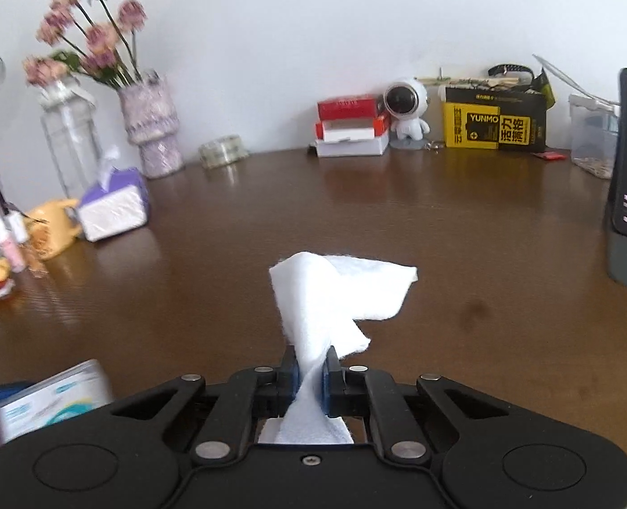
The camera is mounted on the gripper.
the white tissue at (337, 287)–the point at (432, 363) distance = 76mm.
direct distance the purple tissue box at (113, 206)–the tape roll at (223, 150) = 304mm.
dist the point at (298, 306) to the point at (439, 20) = 604mm.
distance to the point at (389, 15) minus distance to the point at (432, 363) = 320mm.
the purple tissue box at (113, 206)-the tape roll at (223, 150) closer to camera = The purple tissue box.
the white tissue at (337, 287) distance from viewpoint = 142mm.
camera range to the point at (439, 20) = 463mm.
